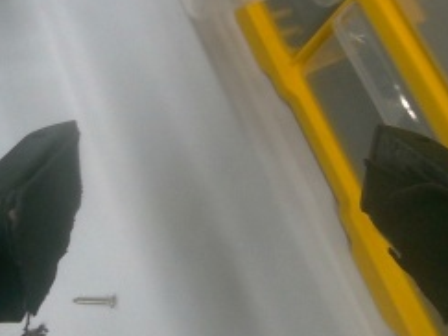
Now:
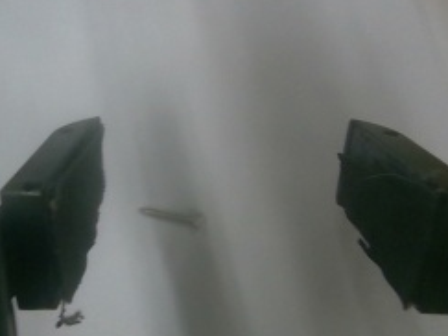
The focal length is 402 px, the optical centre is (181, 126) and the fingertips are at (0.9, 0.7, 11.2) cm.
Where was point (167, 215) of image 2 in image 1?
[92, 301]
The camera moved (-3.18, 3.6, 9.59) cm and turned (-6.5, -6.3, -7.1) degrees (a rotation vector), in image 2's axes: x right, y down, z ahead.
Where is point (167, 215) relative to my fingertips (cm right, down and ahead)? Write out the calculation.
Match in image 1: (92, 301)
Lens distortion: small
Corrected for the turn = (92, 301) rotated by (6.5, 6.3, 7.1) degrees = (123, 238)
Shift in x = 123 - 167 = -44 px
Pixels from centre = 123 - 181 = -58 px
Depth = (focal length * move right - pixels from centre * move ahead) / shift = (402 * (-3.18) - (-58) * 9.59) / (-44) = (-1278.36 - (-556.22)) / (-44) = -722.14 / (-44) = 16.4 cm
Right of the camera = (x - centre x) * depth / focal length = (167 - 181) * 16.4 / 402 = -0.6 cm
Down from the camera = (y - centre y) * depth / focal length = (215 - 126) * 16.4 / 402 = 3.6 cm
From the fingertips = (right, down, depth) - fingertips = (-0.6, 3.6, 16.4) - (0.9, 0.7, 11.2) = (-1.5, 2.9, 5.2) cm
Between the fingers? no
